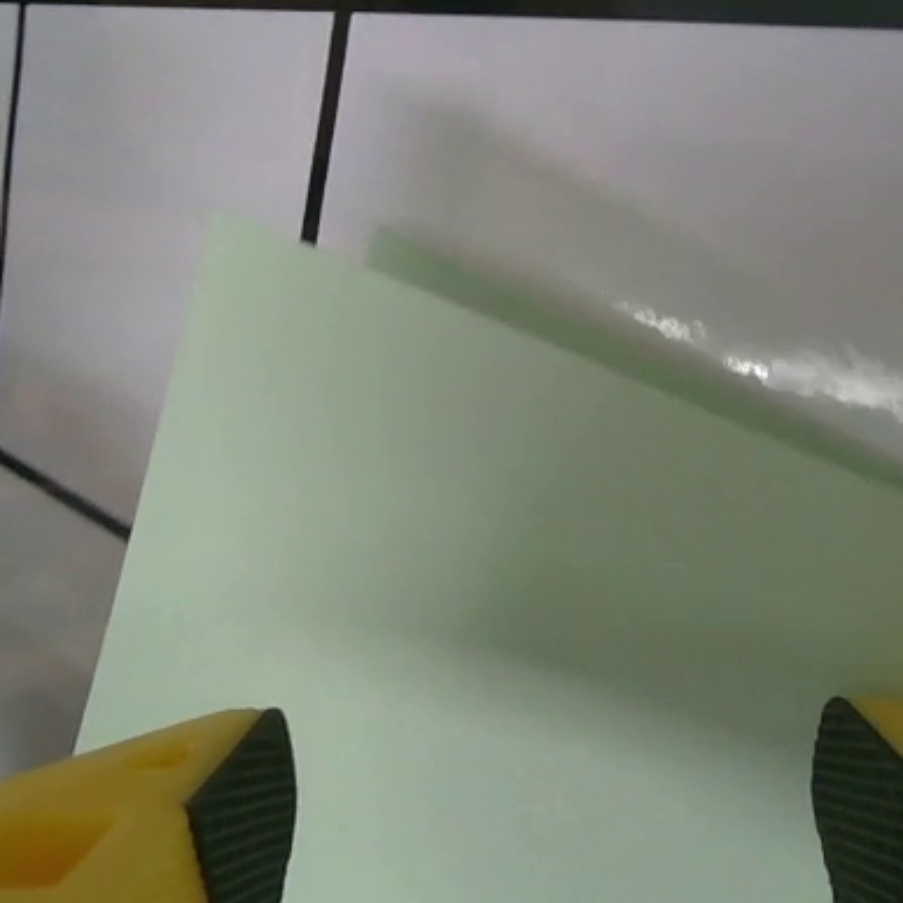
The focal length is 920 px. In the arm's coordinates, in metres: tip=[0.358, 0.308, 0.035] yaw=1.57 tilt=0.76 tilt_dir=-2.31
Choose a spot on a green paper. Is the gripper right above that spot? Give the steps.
Green paper: pixel (551, 612)
Going straight down, the gripper lands at: (657, 700)
Offset right in the picture ≈ -0.014 m
Offset up in the picture ≈ 0.009 m
Picture right, in the arm's axes = (cos(yaw), sin(yaw)) = (cos(1.57), sin(1.57)) = (0.001, 1.000)
Picture up, in the arm's axes = (-sin(yaw), cos(yaw)) = (-1.000, 0.001)
Move = offset right × picture right + offset up × picture up = -0.014 × (0.001, 1.000) + 0.009 × (-1.000, 0.001) = (-0.009, -0.014) m
Target = tip + move = (0.358, 0.308) + (-0.009, -0.014) = (0.349, 0.294) m
Distance to move = √((-0.009)² + (-0.014)²) = 0.017 m
Lined up (within 0.02 m)? 0.017 < 0.02, so yes
